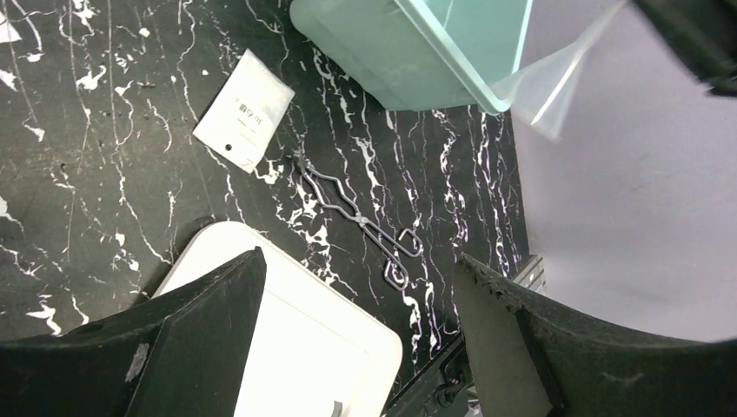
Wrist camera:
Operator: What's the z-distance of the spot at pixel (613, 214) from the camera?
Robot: roughly 66.9 cm
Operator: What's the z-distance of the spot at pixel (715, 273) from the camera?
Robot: roughly 60.1 cm
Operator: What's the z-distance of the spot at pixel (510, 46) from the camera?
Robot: roughly 39.0 cm
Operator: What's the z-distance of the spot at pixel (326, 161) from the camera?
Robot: roughly 39.6 cm
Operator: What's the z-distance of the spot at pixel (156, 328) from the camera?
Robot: roughly 7.4 cm
